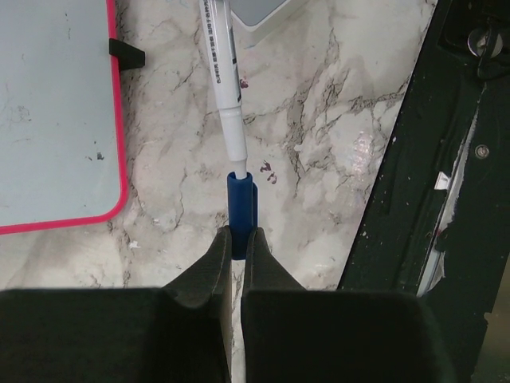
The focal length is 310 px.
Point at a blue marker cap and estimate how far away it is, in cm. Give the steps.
Position in the image: (243, 199)
Edge pixels: (229, 216), (257, 215)
Span in the image = √((257 − 229)² + (216 − 215)²) = 28 px
Actual span ≈ 1.2 cm
Distance from the camera = focal length × actual span ÷ span in the image = 310 × 1.2 ÷ 28 = 13.3 cm
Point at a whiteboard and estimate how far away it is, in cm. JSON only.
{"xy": [62, 167], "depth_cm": 23.4}
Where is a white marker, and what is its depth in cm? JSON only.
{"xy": [217, 17], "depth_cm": 10.0}
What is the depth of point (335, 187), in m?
0.271
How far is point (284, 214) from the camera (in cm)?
27.0
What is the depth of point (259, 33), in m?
0.272
